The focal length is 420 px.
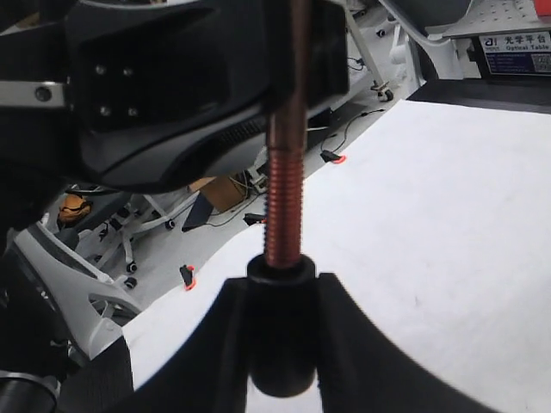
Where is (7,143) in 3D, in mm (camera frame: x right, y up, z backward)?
(-92, 15, -144)

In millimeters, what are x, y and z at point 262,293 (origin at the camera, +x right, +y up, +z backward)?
(-4, -25, -102)

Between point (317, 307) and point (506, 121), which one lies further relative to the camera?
point (506, 121)

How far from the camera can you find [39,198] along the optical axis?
0.156m

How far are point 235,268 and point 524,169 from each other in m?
0.392

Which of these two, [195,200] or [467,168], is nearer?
[467,168]

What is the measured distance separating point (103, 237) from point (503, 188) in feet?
10.532

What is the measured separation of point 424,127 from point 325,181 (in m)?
0.174

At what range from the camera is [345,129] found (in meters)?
2.757

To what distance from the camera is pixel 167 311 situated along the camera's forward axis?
0.619 m

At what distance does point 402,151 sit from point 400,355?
588 millimetres

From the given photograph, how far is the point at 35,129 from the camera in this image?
0.135m

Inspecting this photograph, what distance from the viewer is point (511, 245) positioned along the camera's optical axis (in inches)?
15.51

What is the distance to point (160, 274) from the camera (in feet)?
8.186

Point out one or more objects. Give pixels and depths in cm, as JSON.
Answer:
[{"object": "white plate", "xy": [516, 41], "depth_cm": 64.8}]

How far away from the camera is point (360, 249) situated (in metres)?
0.500

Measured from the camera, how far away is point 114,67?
0.116m

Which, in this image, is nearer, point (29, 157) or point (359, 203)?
point (29, 157)
